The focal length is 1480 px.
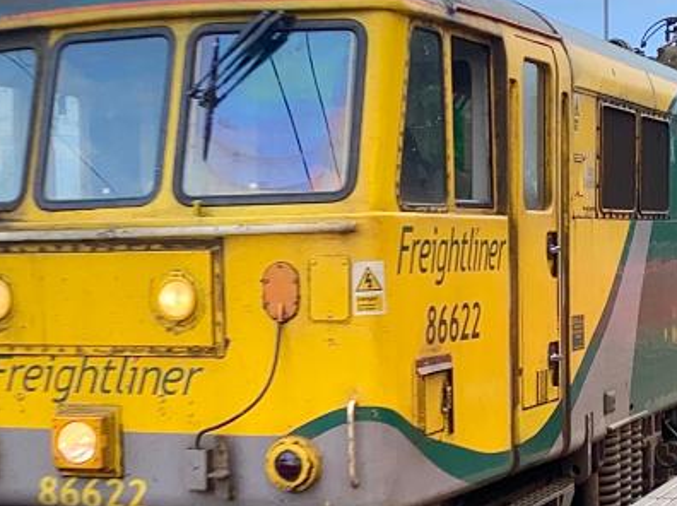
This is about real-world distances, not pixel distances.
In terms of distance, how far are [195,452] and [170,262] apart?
28.9 inches

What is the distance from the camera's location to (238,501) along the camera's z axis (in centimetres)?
559

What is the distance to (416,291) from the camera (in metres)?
5.70

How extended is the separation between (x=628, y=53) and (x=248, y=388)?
4825 mm

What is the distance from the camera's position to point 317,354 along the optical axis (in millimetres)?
5478

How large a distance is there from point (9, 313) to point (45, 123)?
2.65 feet

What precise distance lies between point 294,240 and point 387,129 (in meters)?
0.58

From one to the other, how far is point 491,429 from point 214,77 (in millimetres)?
1940

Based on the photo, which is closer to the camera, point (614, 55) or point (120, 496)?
point (120, 496)

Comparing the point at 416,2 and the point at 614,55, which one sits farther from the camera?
the point at 614,55

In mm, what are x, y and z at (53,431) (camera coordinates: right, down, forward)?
(-1124, 706, 5844)

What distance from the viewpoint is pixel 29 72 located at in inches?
247

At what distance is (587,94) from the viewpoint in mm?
7776

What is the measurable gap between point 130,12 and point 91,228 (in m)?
0.88

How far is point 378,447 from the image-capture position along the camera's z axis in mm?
5470

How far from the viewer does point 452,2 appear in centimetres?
618

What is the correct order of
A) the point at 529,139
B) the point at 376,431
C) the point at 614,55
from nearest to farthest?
the point at 376,431, the point at 529,139, the point at 614,55

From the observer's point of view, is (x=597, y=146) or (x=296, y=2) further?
(x=597, y=146)

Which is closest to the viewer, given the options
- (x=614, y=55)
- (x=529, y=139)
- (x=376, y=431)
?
(x=376, y=431)

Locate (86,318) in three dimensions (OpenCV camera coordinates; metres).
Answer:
(-1.00, 0.26, 5.85)

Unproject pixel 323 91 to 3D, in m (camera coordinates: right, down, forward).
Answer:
(-0.06, -0.62, 5.74)

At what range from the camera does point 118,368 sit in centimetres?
579

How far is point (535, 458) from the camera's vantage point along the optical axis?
699 centimetres
